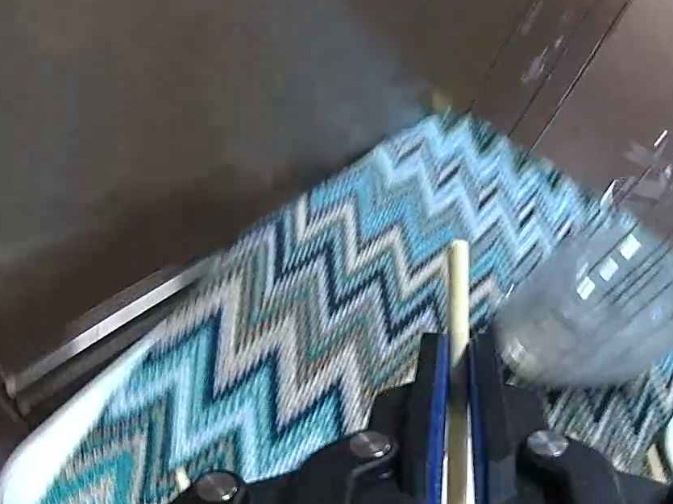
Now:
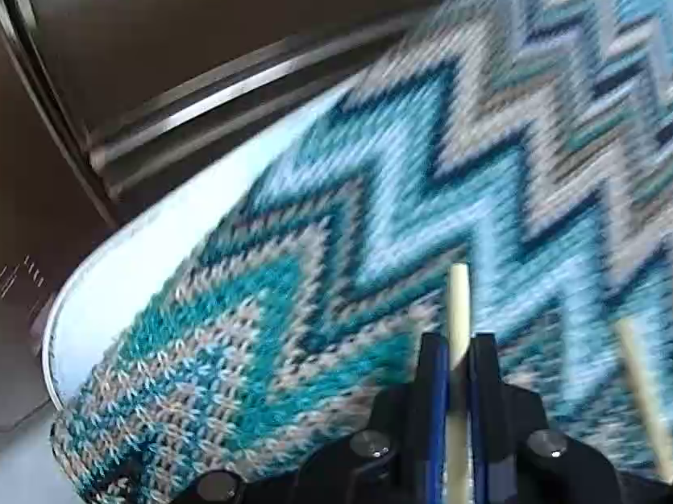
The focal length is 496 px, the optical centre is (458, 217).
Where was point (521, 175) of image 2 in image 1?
[272, 385]
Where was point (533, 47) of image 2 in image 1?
[283, 283]
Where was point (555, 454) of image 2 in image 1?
on the gripper
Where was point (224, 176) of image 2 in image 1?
[86, 403]
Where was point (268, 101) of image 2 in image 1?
[116, 339]
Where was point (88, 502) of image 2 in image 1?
out of view
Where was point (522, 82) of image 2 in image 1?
[273, 314]
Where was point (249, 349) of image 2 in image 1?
out of view
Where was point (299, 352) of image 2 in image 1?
out of view
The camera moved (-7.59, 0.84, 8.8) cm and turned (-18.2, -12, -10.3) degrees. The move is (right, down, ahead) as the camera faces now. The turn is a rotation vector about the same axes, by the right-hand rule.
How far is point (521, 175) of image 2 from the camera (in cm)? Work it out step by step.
Match in image 1: (272, 385)
Lens distortion: too large to triangulate
Depth ≈ 18.3 cm
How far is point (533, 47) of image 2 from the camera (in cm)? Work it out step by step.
Match in image 1: (283, 283)
Lens distortion: too large to triangulate
Depth ≈ 21.2 cm
